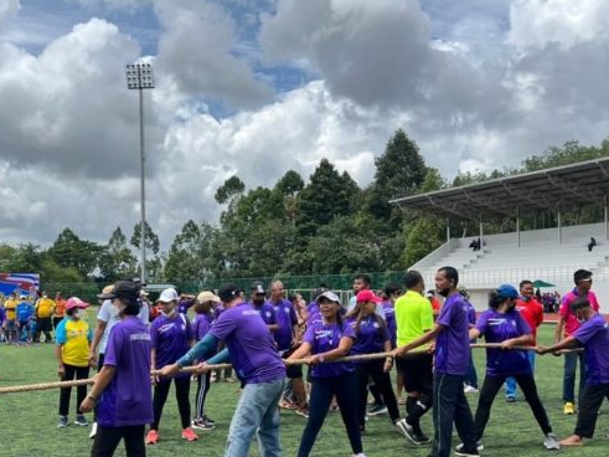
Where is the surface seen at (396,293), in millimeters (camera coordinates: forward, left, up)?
(10828, -1360, -982)

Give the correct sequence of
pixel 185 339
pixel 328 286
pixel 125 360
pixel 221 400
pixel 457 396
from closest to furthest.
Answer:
1. pixel 125 360
2. pixel 457 396
3. pixel 185 339
4. pixel 221 400
5. pixel 328 286

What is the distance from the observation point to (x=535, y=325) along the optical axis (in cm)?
1129

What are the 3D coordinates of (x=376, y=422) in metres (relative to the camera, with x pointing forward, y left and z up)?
(9.41, -0.95, -2.56)

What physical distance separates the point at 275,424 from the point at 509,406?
5.56 metres

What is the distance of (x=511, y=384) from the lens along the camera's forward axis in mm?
11677

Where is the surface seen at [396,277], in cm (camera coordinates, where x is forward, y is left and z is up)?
(3902, -489, -267)

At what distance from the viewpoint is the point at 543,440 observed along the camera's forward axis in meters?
8.18

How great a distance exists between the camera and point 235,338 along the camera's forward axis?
594 centimetres

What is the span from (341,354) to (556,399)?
6499mm

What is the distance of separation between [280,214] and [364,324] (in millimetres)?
67466

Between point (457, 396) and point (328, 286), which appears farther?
point (328, 286)

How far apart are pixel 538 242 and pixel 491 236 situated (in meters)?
4.62

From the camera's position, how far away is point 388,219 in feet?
245

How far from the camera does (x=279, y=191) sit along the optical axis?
78.6 m

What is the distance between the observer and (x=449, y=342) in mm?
6892

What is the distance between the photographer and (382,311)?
11019mm

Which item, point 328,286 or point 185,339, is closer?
point 185,339

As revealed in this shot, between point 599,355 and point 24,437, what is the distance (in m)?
6.67

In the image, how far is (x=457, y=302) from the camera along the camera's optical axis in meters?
6.95

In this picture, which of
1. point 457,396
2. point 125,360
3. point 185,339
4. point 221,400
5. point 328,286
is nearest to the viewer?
point 125,360

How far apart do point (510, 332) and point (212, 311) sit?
4173 millimetres

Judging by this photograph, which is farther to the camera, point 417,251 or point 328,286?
point 417,251
